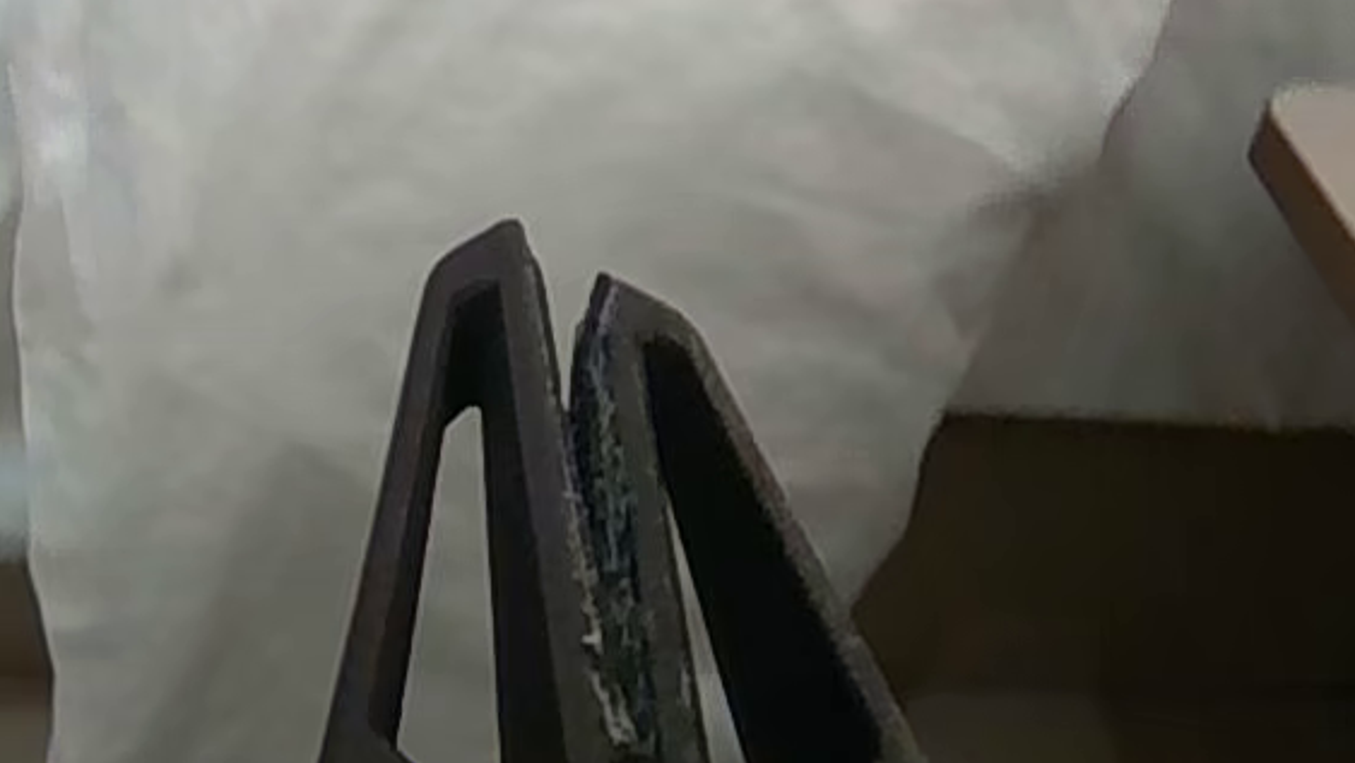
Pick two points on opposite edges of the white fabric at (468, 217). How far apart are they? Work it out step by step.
True span ≈ 28.2 cm
Opposite edges: (22, 217), (1026, 217)
Span in the image = 1026 − 22 = 1004 px
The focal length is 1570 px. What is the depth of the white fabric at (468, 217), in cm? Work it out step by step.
Depth = focal length × true span ÷ span in the image = 1570 × 28.2 ÷ 1004 = 44.1 cm
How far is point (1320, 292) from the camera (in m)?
0.57
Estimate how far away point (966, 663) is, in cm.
86.8
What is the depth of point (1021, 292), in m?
0.56
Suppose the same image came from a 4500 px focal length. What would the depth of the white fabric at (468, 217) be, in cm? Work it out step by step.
Depth = focal length × true span ÷ span in the image = 4500 × 28.2 ÷ 1004 = 126.4 cm
